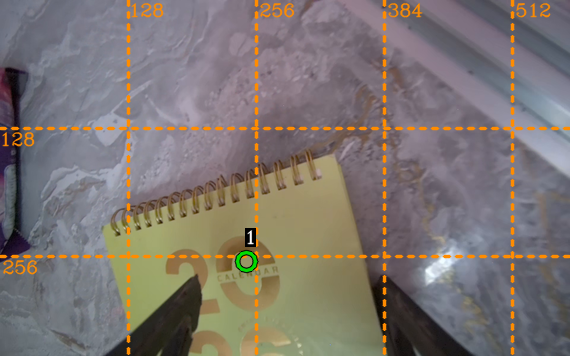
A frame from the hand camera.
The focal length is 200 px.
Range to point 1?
That's 10.0 centimetres.
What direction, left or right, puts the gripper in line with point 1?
Left, I think.
